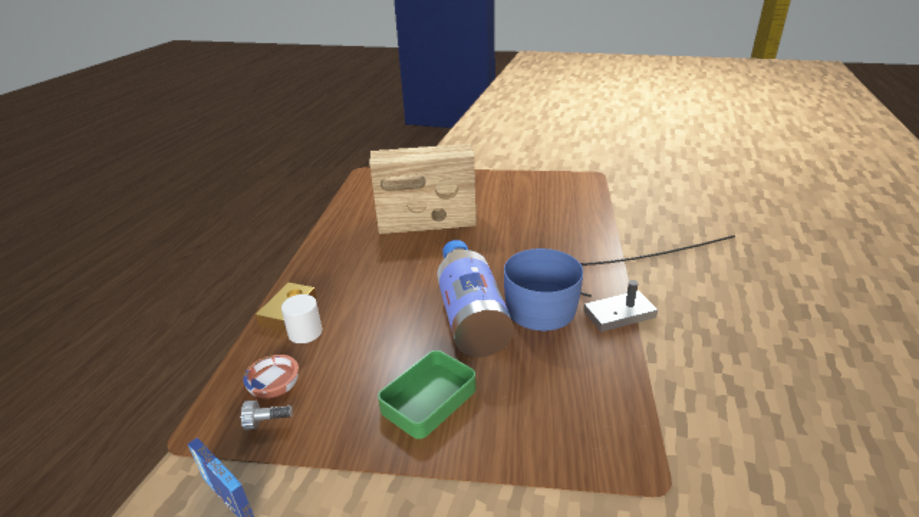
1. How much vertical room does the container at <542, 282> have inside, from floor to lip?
1.7 inches
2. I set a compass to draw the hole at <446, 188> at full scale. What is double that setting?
1.2 inches
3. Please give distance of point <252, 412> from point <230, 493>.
3.5 inches
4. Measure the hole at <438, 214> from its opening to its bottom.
1.3 inches
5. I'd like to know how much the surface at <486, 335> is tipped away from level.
90 degrees
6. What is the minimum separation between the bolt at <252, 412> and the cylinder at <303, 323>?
3.6 inches
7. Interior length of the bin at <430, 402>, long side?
3.0 inches
